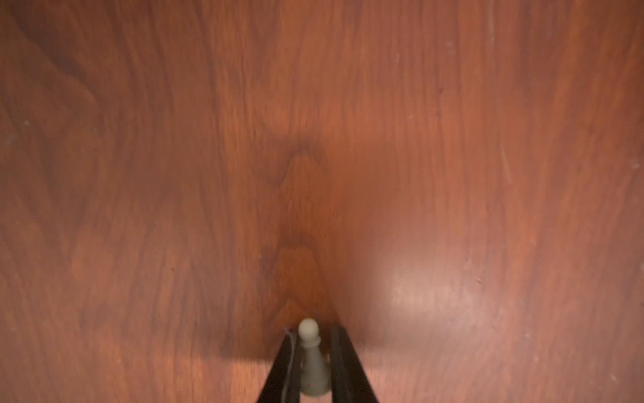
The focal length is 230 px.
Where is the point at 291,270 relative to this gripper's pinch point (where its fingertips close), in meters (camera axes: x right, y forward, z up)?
(-0.011, 0.001, 0.024)

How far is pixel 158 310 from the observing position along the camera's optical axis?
0.103 metres

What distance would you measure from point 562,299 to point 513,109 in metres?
0.076

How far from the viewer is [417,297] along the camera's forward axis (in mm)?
95

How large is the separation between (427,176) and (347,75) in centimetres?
4.6

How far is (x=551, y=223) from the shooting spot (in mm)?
87

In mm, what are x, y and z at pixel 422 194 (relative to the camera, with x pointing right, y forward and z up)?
(40, 88, 3)

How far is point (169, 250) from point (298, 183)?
63 millimetres

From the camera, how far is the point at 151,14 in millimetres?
83

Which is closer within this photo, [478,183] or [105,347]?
[478,183]

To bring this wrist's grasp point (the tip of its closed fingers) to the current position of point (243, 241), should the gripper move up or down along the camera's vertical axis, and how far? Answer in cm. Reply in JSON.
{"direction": "up", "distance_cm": 3.5}

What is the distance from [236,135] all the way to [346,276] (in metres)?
0.069

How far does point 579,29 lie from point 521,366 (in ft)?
0.406

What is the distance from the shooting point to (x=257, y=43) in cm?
8.2

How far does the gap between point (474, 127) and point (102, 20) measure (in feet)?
0.468

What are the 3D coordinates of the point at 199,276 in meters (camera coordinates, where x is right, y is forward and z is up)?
(-0.052, 0.099, -0.030)

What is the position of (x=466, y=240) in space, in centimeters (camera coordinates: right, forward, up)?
(5.9, 9.0, -1.4)

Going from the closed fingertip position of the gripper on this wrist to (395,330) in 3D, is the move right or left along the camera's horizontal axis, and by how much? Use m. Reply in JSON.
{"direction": "right", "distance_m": 0.034}

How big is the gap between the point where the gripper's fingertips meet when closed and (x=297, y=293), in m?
0.017

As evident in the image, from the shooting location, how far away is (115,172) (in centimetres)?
9.3

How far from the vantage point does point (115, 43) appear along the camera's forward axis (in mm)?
85

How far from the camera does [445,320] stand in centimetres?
9.7

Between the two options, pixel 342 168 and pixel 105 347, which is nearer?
pixel 342 168

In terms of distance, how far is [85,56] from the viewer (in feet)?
0.282
